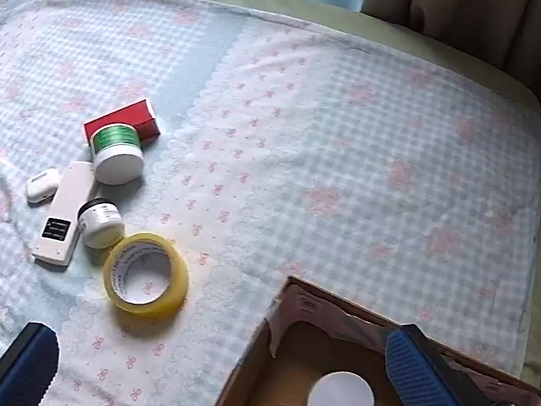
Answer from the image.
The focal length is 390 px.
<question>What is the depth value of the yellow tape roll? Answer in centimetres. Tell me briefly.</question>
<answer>Around 47.8 cm.</answer>
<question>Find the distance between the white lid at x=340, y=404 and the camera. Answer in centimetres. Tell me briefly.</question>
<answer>34.3 cm, roughly.</answer>
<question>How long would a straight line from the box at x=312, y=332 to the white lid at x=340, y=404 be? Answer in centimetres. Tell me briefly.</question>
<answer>9.3 cm or so.</answer>
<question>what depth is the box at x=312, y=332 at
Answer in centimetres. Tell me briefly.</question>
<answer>Roughly 41.4 cm from the viewpoint.</answer>
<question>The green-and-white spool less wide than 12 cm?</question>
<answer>Yes</answer>
